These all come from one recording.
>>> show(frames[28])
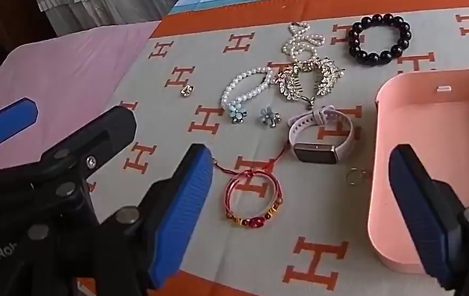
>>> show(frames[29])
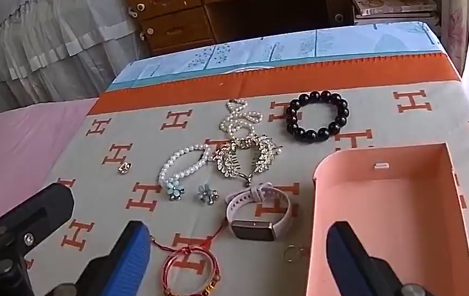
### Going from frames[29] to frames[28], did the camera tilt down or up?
down

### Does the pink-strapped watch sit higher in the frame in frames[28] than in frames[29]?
yes

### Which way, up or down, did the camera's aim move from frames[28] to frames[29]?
up

